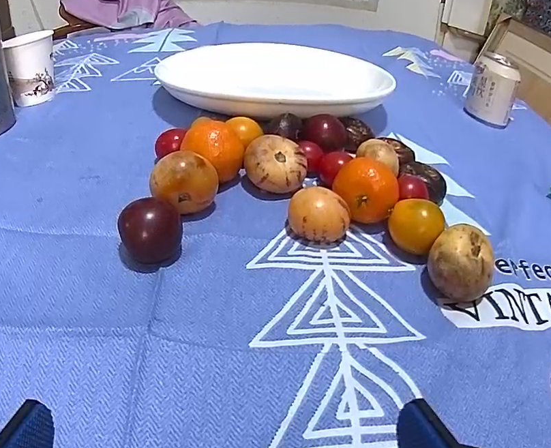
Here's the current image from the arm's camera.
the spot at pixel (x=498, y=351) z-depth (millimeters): 209
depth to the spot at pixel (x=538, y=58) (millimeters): 1236
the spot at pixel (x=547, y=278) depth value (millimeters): 273
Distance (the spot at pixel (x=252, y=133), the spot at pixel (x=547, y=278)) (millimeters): 258
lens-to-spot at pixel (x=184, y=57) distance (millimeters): 488
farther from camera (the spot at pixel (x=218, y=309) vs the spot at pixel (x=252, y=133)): spot at pixel (x=252, y=133)
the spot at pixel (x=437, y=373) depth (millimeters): 196
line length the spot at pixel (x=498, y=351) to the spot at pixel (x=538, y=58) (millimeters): 1502
